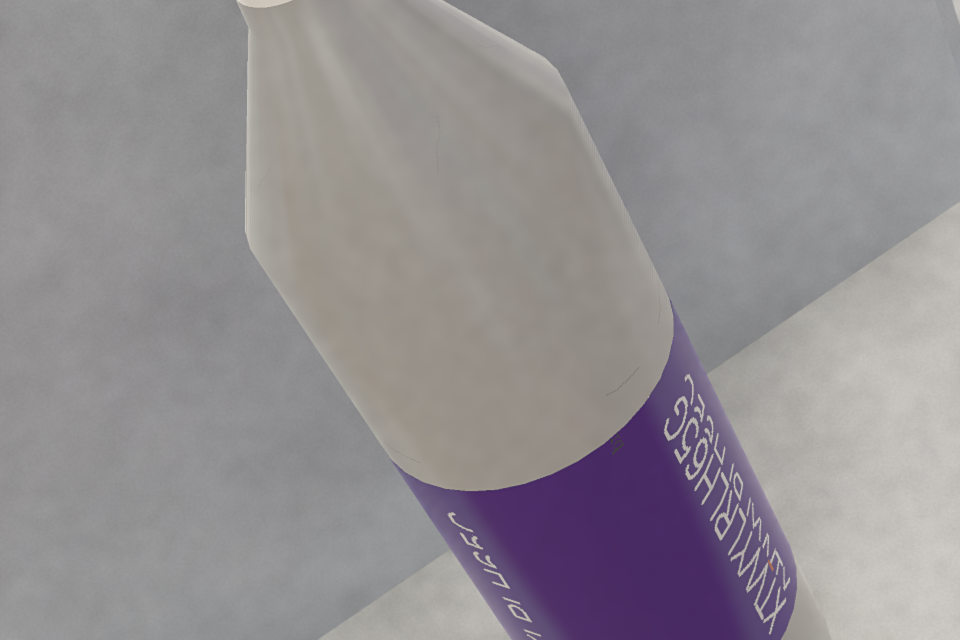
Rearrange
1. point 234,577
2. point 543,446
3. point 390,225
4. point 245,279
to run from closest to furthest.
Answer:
point 390,225 < point 543,446 < point 245,279 < point 234,577

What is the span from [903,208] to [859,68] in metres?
0.067

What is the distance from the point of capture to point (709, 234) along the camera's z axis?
0.707 meters

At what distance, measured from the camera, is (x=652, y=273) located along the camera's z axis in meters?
0.530

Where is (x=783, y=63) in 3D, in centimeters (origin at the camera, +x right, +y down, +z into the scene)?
(10.2, -8.6, 68.2)

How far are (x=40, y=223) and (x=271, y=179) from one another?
141 millimetres

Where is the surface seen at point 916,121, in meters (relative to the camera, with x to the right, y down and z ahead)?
(0.155, -0.070, 0.721)

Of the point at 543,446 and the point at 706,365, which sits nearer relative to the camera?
the point at 543,446

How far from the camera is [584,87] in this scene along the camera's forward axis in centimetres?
65.2

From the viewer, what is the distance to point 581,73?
0.649m

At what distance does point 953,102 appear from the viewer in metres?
0.723

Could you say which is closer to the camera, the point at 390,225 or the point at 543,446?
the point at 390,225

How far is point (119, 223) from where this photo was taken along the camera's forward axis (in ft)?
1.990

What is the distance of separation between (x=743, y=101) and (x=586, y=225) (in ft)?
0.678

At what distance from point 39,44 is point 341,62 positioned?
0.469 ft

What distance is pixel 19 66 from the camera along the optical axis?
56.7cm

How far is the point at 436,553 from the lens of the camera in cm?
73.1

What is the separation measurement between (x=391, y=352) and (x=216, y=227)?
0.148 m

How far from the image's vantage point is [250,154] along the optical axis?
48.7 centimetres

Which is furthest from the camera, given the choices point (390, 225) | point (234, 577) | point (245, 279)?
point (234, 577)

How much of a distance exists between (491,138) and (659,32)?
198 millimetres

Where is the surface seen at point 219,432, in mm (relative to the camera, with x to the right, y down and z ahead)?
(-85, 37, 662)

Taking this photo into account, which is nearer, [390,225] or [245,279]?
[390,225]
